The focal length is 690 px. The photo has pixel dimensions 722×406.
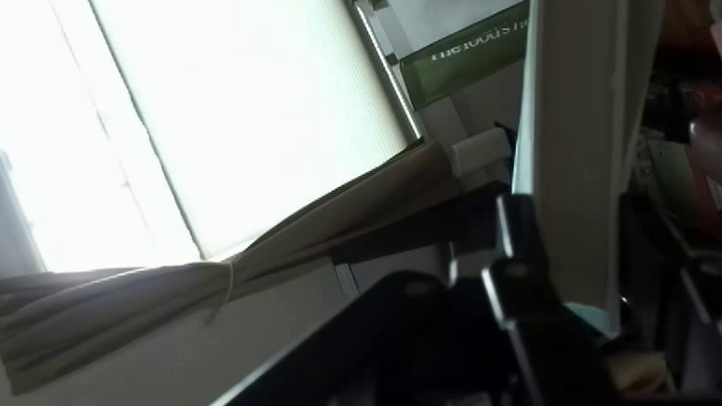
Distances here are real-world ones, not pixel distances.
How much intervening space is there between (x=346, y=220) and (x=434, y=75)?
2.448 ft

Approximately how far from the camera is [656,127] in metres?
1.59

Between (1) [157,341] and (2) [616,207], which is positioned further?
(1) [157,341]

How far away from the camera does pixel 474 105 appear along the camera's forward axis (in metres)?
2.14

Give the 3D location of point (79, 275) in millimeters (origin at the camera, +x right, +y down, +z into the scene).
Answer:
(-813, 208, 2139)

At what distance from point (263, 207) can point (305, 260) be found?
24.9 cm

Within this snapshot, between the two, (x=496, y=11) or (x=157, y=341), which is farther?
(x=157, y=341)

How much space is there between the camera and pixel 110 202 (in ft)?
7.38

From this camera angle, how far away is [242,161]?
224.9 cm

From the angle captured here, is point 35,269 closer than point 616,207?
No

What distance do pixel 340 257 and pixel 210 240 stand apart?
1.411ft

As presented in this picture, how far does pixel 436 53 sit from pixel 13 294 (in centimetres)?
146.9

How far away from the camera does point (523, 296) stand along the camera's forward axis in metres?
0.12

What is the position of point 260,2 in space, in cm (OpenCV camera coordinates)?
(-32.6, -66.2, 228.1)

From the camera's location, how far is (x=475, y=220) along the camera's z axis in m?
2.09

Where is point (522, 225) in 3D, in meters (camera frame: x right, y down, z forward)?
(0.034, 0.005, 0.144)

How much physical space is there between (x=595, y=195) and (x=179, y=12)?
2.32 m

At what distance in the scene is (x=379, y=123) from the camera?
87.74 inches

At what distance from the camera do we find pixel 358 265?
2103 millimetres

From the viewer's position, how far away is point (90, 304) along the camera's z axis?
2104 millimetres

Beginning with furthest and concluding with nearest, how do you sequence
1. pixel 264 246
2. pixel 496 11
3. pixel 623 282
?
pixel 264 246 → pixel 496 11 → pixel 623 282

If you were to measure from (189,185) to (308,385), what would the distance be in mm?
2215

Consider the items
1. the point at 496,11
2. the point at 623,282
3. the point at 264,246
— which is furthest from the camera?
the point at 264,246
